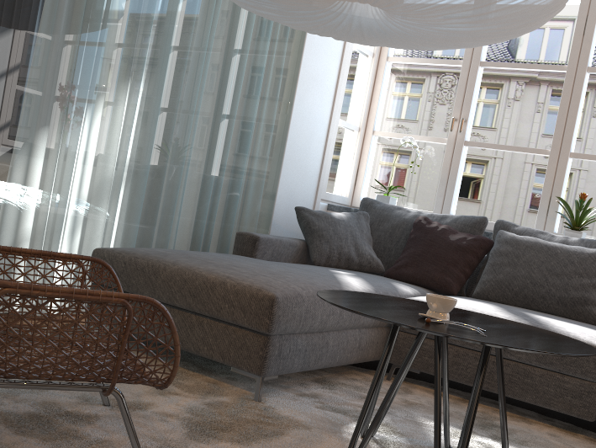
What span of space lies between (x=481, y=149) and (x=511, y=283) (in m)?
61.0

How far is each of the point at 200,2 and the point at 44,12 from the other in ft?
3.09

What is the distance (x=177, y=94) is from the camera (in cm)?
371

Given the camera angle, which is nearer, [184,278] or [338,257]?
[184,278]

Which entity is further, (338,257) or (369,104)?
(369,104)

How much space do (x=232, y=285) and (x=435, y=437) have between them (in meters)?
1.02

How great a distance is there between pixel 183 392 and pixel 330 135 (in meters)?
2.71

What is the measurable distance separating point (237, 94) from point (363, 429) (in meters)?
2.23

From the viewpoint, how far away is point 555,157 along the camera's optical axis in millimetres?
4624

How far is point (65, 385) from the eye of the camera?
1.76m

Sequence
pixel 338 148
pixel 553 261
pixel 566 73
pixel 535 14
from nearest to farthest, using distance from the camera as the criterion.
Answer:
1. pixel 535 14
2. pixel 553 261
3. pixel 566 73
4. pixel 338 148

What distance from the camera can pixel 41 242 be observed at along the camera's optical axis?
3169 mm

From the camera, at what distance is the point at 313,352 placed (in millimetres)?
2923

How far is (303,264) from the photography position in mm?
4248

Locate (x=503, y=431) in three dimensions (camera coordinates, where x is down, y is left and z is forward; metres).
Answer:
(0.61, -0.60, 2.16)

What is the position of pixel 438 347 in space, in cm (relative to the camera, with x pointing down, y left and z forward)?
(35, -40, 210)

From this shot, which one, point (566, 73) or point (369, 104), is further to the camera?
point (369, 104)

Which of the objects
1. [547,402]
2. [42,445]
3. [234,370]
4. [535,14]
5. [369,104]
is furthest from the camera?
[369,104]

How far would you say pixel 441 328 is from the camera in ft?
6.38

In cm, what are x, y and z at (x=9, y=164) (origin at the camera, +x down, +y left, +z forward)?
(-24, 115, 298)

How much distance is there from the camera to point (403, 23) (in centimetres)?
275

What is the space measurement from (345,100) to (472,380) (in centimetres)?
6221

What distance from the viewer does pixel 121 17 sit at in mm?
3341
